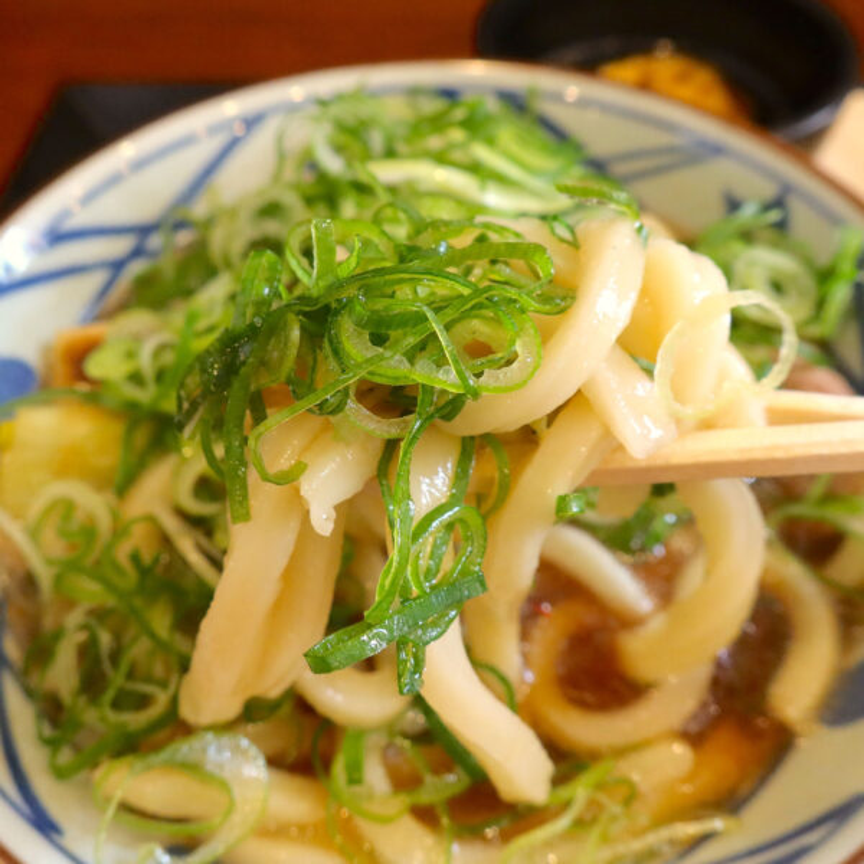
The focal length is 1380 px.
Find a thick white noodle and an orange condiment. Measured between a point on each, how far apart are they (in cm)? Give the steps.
Thick white noodle: pixel (457, 670), depth ≈ 19.9 cm
Orange condiment: pixel (678, 81), depth ≈ 34.8 cm
Gap in the image plane ≈ 13.6 cm
Depth gap = 34.8 − 19.9 = 14.9 cm
Total distance = √(gap in the image plane² + depth gap²) = √(13.6² + 14.9²) = 20.2 cm
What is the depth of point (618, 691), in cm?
23.5
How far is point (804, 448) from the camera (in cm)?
19.3
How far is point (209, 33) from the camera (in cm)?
38.4
